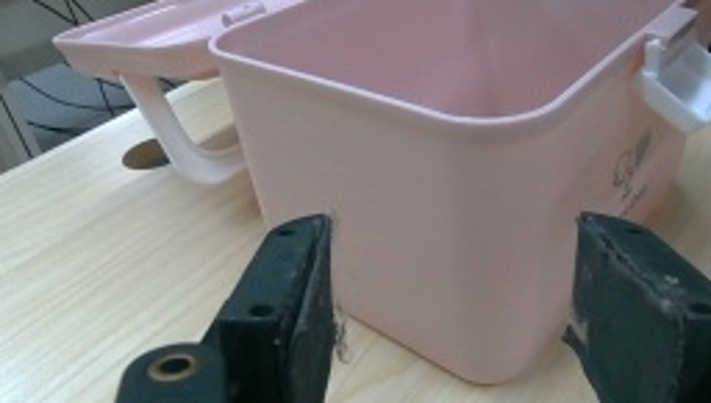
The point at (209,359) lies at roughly 3 in from the camera.
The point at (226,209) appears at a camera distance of 15 in.
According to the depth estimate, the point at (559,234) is 9 in from the camera.
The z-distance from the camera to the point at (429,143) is 7 in.
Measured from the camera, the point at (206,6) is 16 in away.
